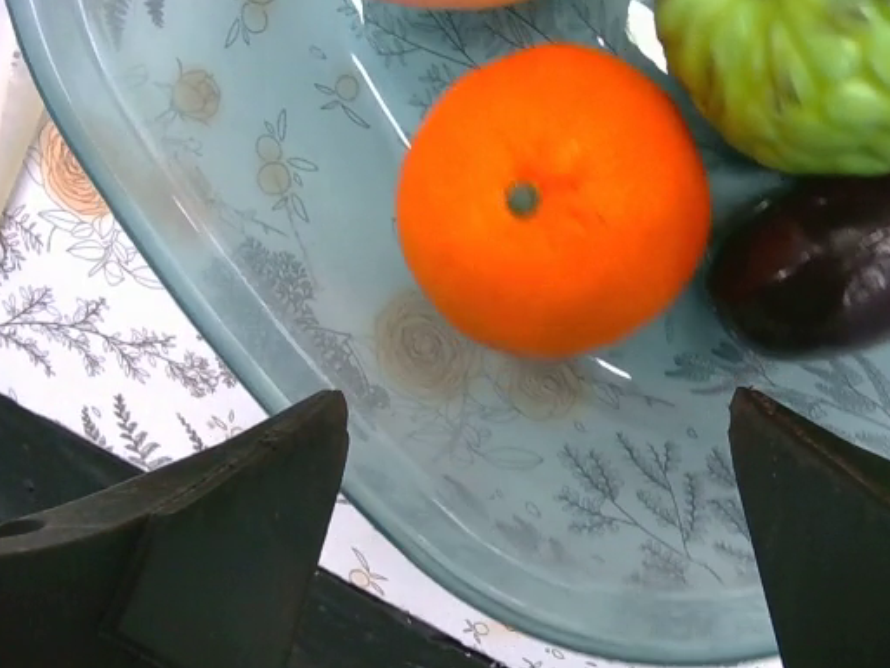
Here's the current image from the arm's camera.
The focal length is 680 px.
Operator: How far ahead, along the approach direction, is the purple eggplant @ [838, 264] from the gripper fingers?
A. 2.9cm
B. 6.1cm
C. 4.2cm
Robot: A.
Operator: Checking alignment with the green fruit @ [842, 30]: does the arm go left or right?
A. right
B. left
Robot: A.
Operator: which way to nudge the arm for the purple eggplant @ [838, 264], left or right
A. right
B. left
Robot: A.
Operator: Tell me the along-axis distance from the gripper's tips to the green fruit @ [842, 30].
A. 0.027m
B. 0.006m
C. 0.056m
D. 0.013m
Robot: A.
